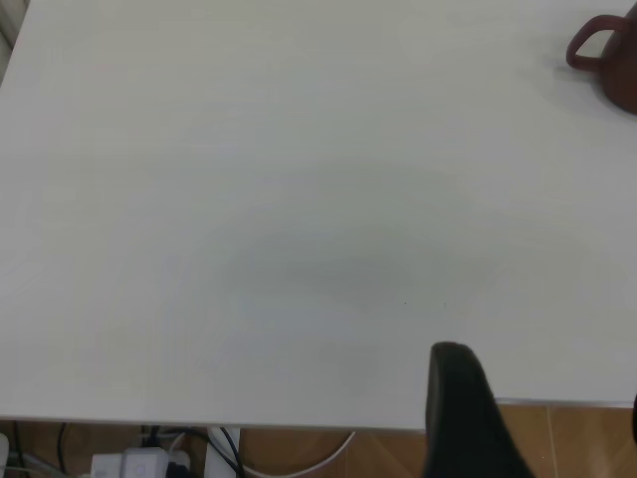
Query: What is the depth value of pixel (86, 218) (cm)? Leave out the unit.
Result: 51.2
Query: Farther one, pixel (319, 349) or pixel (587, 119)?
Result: pixel (587, 119)
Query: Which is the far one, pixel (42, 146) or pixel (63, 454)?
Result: pixel (63, 454)
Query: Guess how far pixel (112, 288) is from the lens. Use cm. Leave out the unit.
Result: 48.6
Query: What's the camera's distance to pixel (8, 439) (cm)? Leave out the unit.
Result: 138.3
